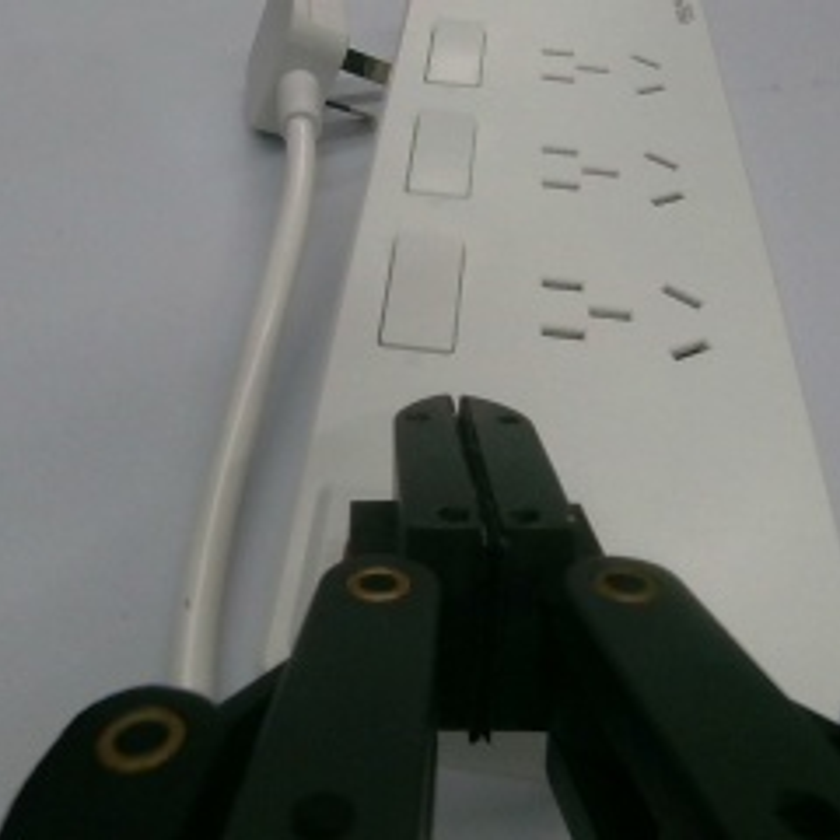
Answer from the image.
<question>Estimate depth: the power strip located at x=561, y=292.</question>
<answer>147 mm</answer>
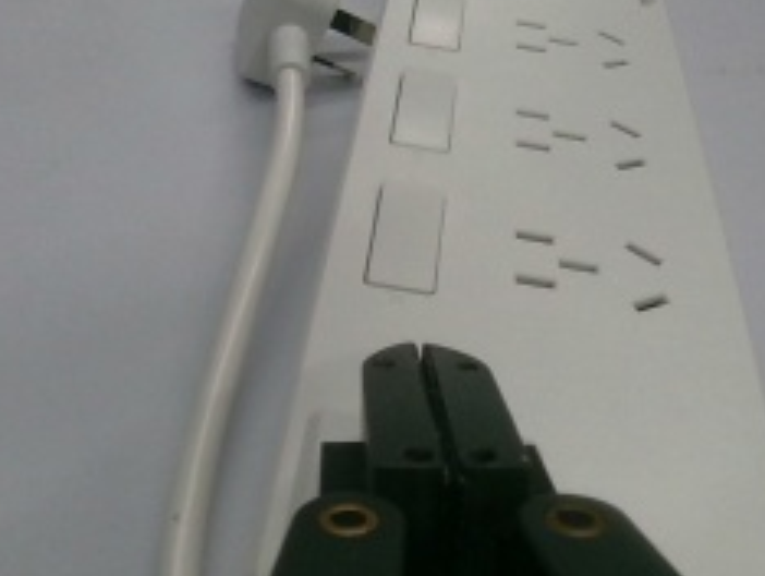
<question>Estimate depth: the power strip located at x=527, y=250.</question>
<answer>146 mm</answer>
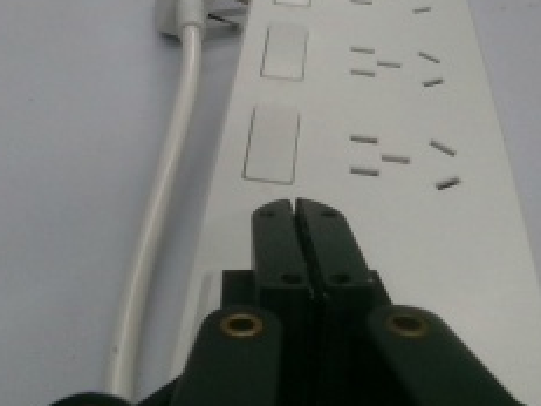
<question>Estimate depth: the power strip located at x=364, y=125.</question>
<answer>154 mm</answer>
